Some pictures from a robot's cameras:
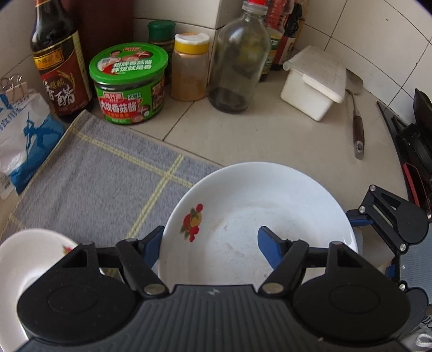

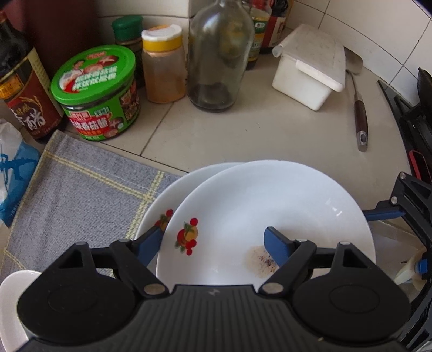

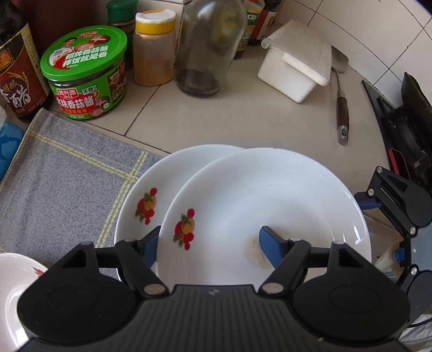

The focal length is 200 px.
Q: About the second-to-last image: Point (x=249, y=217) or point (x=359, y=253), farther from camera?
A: point (x=249, y=217)
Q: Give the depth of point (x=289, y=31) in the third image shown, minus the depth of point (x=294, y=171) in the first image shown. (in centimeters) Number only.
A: 10.5
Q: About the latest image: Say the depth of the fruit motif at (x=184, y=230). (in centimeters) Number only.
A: 13.8
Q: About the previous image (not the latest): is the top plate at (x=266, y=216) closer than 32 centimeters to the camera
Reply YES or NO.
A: YES
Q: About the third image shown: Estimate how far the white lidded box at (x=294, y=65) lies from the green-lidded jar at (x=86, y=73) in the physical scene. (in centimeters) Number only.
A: 25.1
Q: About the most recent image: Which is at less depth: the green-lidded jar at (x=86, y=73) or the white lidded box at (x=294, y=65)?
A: green-lidded jar
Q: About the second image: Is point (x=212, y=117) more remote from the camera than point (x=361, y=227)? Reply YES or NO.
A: YES
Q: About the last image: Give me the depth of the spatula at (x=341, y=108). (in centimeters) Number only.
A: 30.4
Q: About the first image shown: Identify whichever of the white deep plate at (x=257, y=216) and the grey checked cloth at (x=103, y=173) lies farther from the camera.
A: grey checked cloth
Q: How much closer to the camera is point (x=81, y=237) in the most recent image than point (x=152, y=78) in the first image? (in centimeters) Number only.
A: 5.4
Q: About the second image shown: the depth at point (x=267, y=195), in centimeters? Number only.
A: 15.5
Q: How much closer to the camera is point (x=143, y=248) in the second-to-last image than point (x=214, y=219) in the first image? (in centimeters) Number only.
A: 5.7
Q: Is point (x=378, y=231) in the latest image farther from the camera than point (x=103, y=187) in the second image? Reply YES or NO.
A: YES
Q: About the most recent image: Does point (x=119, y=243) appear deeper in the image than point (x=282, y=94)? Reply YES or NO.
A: NO
